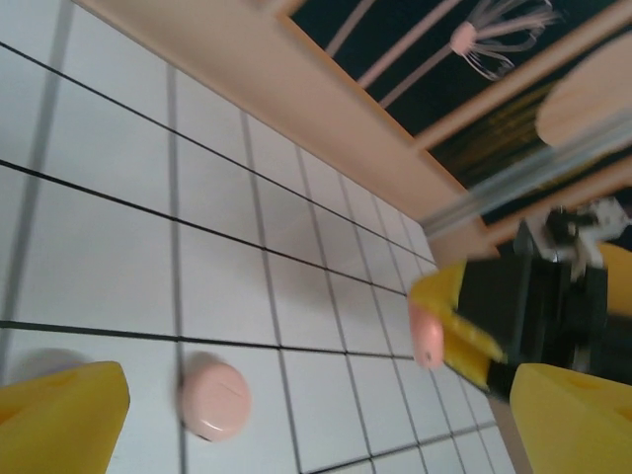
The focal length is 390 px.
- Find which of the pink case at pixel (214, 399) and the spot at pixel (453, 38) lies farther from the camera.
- the spot at pixel (453, 38)
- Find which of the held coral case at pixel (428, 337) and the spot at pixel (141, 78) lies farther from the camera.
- the spot at pixel (141, 78)
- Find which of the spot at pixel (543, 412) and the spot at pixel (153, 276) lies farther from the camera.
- the spot at pixel (153, 276)
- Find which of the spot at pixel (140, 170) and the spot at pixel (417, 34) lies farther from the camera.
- the spot at pixel (417, 34)
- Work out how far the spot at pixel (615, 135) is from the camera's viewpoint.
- 704 millimeters
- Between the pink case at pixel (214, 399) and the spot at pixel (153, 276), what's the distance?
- 97 millimeters
